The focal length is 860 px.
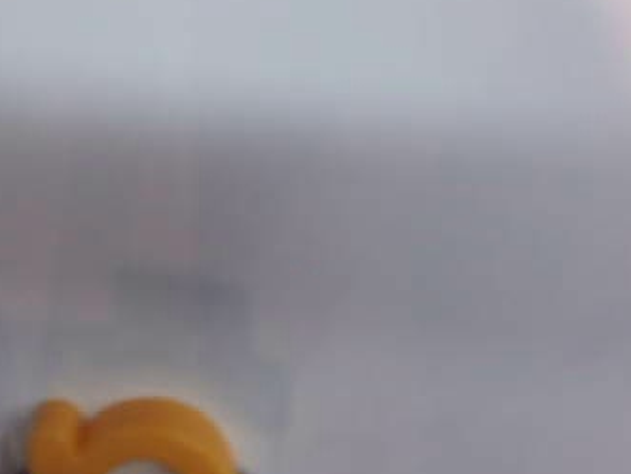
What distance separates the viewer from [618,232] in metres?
0.092

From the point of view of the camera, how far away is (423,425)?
0.100m

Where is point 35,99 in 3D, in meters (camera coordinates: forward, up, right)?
(0.082, 0.014, -0.028)

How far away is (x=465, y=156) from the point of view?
87mm

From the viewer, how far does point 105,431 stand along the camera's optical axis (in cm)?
9.4

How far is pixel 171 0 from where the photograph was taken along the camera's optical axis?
7.9 cm

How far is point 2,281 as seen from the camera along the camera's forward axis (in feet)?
0.297

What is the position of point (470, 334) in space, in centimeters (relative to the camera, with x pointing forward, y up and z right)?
(9.6, -1.0, 1.6)

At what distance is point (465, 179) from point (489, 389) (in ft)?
0.082

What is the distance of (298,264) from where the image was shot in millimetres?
91

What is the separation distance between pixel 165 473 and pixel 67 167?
1.46 inches

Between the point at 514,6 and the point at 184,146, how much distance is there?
34 mm

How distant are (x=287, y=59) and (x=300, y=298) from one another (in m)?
0.026

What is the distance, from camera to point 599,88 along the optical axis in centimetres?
8.5

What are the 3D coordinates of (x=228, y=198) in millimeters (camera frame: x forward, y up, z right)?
(88, 4, -9)

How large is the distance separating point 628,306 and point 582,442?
1.7 cm

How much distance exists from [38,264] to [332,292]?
3.1cm

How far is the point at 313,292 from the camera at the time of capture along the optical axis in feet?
0.305
